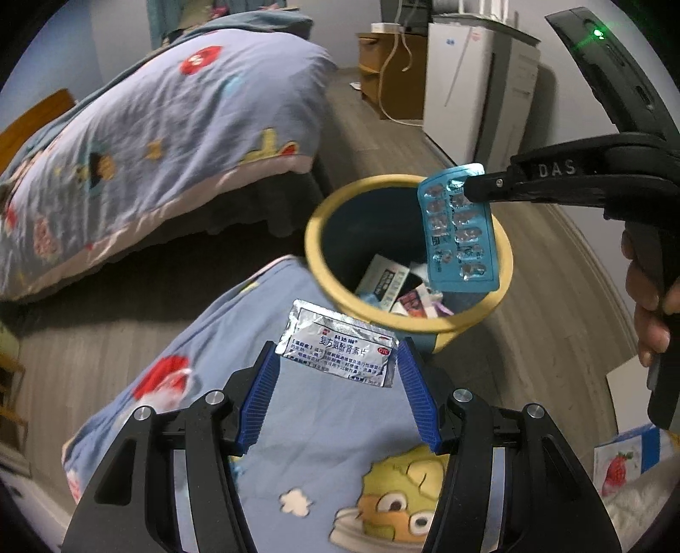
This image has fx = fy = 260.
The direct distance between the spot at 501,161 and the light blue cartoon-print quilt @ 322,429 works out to 96 cm.
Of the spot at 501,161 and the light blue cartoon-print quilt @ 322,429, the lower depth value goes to the light blue cartoon-print quilt @ 322,429.
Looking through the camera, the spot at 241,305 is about 29 cm away.
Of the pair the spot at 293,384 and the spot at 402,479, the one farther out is the spot at 293,384.
